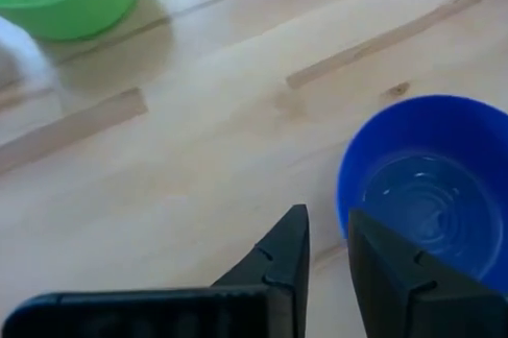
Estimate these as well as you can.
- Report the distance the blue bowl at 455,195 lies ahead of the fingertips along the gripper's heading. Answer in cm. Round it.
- 10 cm.
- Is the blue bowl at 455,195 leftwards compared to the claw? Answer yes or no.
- No.
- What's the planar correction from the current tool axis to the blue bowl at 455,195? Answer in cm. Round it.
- 9 cm to the right; 4 cm down.
